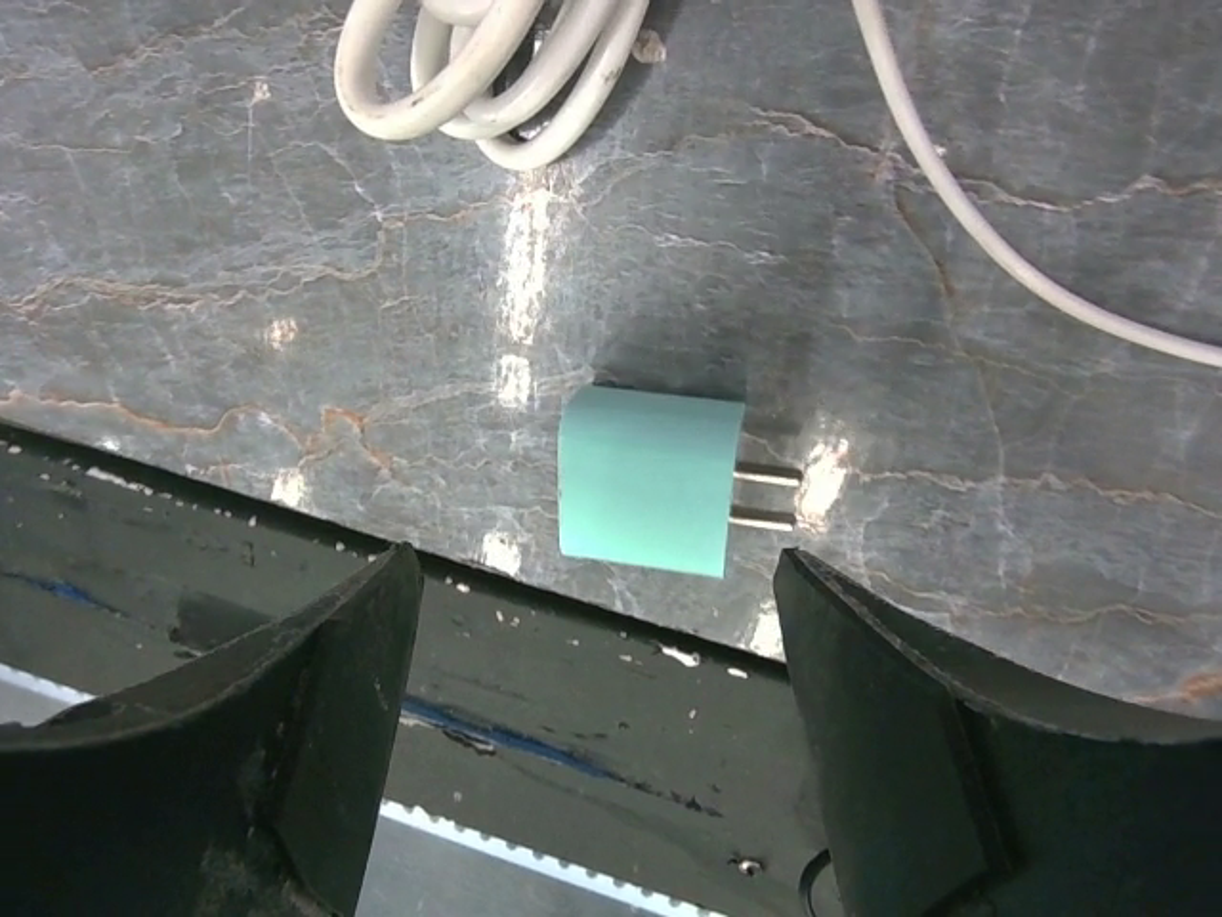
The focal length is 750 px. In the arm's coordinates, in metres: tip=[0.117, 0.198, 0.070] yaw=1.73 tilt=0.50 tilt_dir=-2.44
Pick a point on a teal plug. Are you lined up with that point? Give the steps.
Teal plug: pixel (652, 467)
Spot straight below the gripper: (635, 492)
Offset right in the image ≈ 0.003 m
Offset up in the image ≈ 0.007 m
Image right, in the arm's axes = (cos(yaw), sin(yaw)) = (cos(1.73), sin(1.73)) = (-0.159, 0.987)
Image up, in the arm's axes = (-sin(yaw), cos(yaw)) = (-0.987, -0.159)
Move = offset right × image right + offset up × image up = 0.003 × (-0.159, 0.987) + 0.007 × (-0.987, -0.159) = (-0.007, 0.002) m
Goal = tip + move = (0.117, 0.198) + (-0.007, 0.002) = (0.110, 0.200) m
Length of the move = √((-0.007)² + 0.002²) = 0.007 m
Lined up (within 0.02 m)? 0.007 < 0.02, so yes
